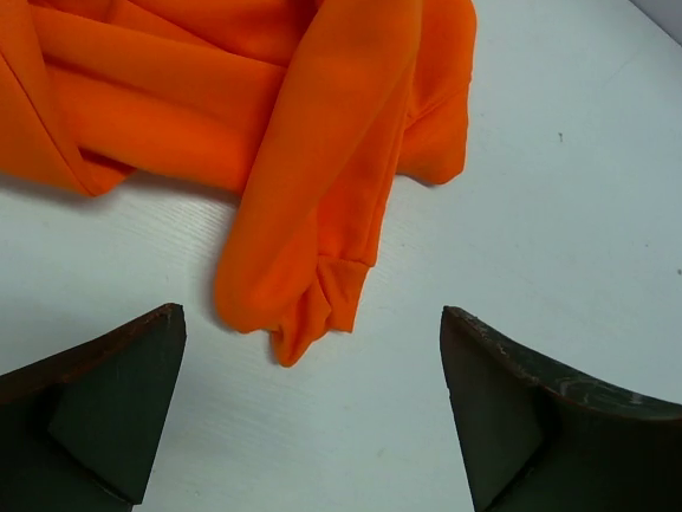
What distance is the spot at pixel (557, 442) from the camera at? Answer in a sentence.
By my estimate, the spot at pixel (557, 442) is 7.3 cm from the camera.
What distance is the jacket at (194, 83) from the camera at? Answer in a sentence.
By my estimate, the jacket at (194, 83) is 27.9 cm from the camera.
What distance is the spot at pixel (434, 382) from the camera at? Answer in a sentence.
By my estimate, the spot at pixel (434, 382) is 38.7 cm from the camera.
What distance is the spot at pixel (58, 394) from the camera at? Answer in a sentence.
By my estimate, the spot at pixel (58, 394) is 8.0 cm from the camera.
